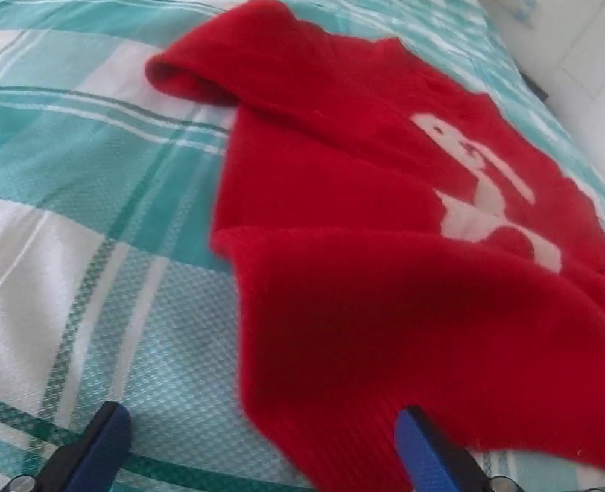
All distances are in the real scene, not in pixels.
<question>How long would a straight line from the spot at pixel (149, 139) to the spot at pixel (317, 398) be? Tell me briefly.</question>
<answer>Straight line: 151mm.</answer>
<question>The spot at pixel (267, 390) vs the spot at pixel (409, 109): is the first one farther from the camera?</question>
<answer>No</answer>
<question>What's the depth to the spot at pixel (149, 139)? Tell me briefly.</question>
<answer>Approximately 180mm.</answer>
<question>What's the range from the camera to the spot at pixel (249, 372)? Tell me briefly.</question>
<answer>Depth: 111mm.</answer>
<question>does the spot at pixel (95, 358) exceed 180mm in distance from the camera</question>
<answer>No</answer>
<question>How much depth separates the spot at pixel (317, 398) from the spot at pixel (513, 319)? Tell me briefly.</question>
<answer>The spot at pixel (513, 319) is farther by 42mm.</answer>
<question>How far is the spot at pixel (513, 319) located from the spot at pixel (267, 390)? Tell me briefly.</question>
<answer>Approximately 125mm.</answer>
